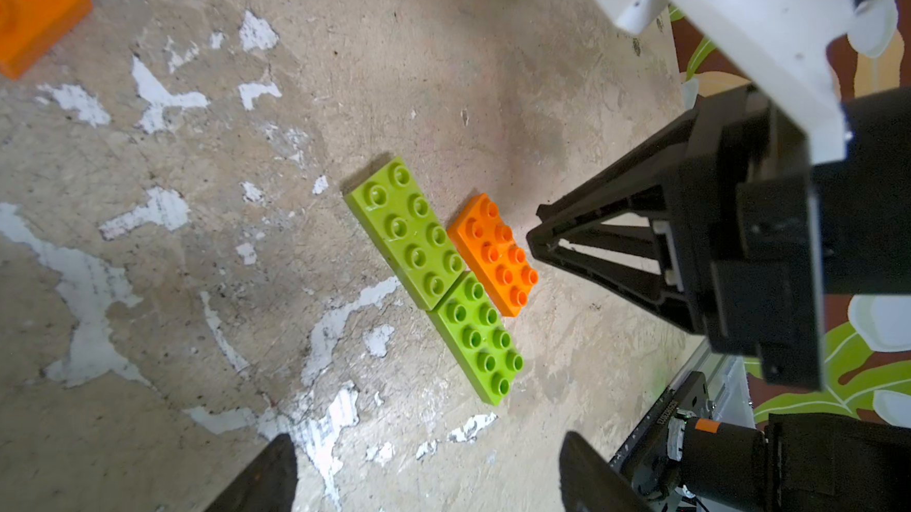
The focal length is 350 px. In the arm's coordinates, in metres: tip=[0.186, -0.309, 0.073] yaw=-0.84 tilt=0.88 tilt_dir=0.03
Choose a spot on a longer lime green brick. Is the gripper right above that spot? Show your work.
Longer lime green brick: pixel (389, 204)
Spot straight below the gripper: (337, 406)
Gap right in the image ≈ 0.016 m
Gap up in the image ≈ 0.081 m
Image right, in the arm's axes = (cos(yaw), sin(yaw)) = (cos(-0.84), sin(-0.84)) = (0.667, -0.745)
Image up, in the arm's axes = (-sin(yaw), cos(yaw)) = (0.745, 0.667)
Move = gap right × image right + gap up × image up = 0.016 × (0.667, -0.745) + 0.081 × (0.745, 0.667) = (0.071, 0.042) m
Goal = tip + move = (0.186, -0.309) + (0.071, 0.042) = (0.257, -0.267) m
Distance to move = √(0.071² + 0.042²) = 0.082 m
Lined up (within 0.02 m)? 0.082 ≥ 0.02, so no
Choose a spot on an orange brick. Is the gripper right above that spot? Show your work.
Orange brick: pixel (479, 232)
Spot straight below the gripper: (337, 406)
Gap right in the image ≈ 0.073 m
Gap up in the image ≈ 0.077 m
Image right, in the arm's axes = (cos(yaw), sin(yaw)) = (cos(-0.84), sin(-0.84)) = (0.667, -0.745)
Image up, in the arm's axes = (-sin(yaw), cos(yaw)) = (0.745, 0.667)
Move = gap right × image right + gap up × image up = 0.073 × (0.667, -0.745) + 0.077 × (0.745, 0.667) = (0.106, -0.003) m
Goal = tip + move = (0.186, -0.309) + (0.106, -0.003) = (0.292, -0.312) m
Distance to move = √(0.106² + (-0.003)²) = 0.106 m
Lined up (within 0.02 m)? 0.106 ≥ 0.02, so no
